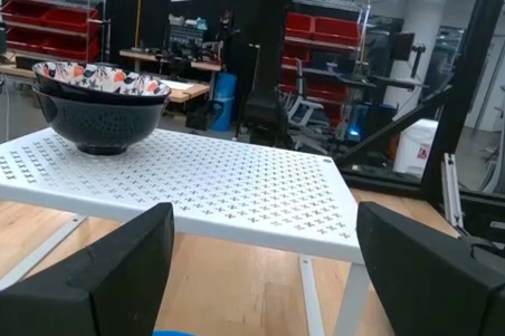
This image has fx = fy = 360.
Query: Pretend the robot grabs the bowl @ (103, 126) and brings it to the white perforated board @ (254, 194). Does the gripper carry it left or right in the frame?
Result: right
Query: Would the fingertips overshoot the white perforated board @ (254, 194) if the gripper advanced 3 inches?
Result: No.
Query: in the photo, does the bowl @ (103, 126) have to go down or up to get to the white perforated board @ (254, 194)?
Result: down
